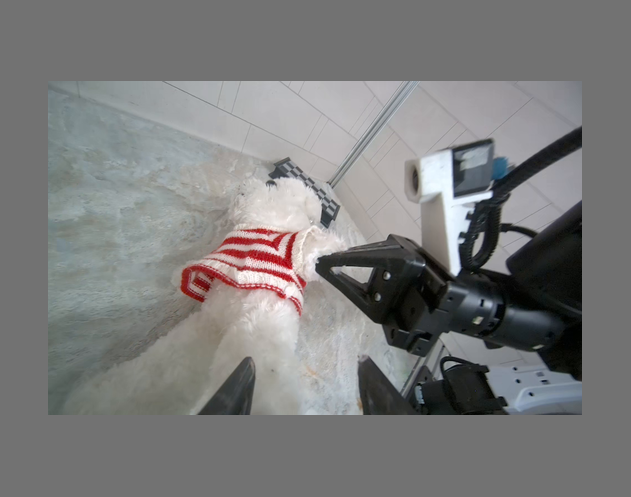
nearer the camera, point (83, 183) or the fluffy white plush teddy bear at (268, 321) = The fluffy white plush teddy bear at (268, 321).
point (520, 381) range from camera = 30.8 cm.
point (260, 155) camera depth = 63.6 cm.
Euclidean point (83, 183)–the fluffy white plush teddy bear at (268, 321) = 34.4 cm.
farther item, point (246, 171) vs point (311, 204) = Point (246, 171).
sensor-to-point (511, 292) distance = 15.4 cm.
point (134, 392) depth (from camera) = 18.9 cm.
